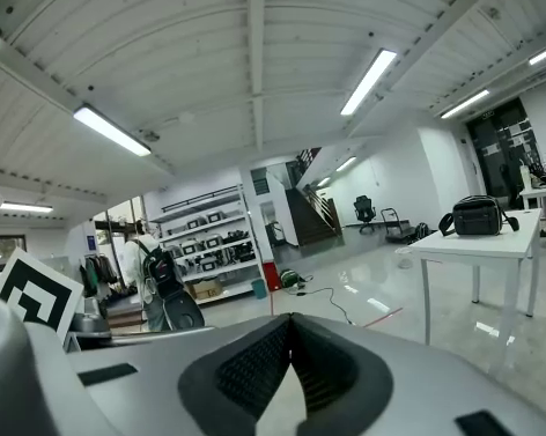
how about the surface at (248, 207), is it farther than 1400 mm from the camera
Yes.
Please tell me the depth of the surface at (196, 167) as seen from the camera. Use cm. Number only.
340.2
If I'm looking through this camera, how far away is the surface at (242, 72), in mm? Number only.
1668
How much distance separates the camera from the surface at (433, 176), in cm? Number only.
263.7
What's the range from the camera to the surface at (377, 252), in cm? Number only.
305.5
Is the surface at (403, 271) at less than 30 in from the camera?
No.
